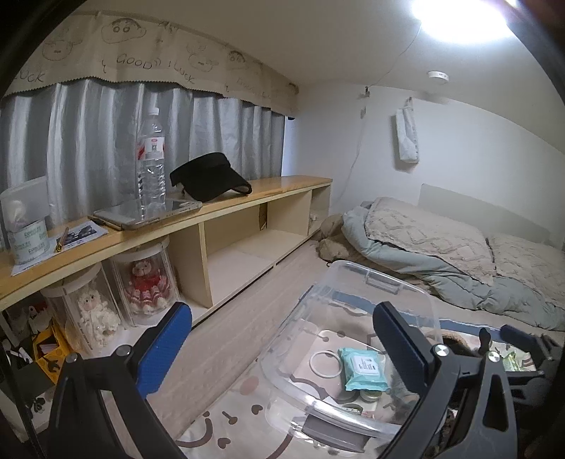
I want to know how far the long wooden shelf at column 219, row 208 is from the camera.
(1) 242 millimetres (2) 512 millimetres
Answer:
(2)
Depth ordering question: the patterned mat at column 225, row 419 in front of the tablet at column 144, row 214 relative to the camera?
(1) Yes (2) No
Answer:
(1)
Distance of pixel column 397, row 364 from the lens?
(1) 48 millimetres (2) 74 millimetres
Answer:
(2)
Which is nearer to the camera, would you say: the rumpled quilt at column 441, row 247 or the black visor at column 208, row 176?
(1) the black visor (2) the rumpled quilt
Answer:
(1)
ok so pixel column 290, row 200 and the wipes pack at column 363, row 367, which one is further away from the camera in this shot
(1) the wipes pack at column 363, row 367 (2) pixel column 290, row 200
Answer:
(2)
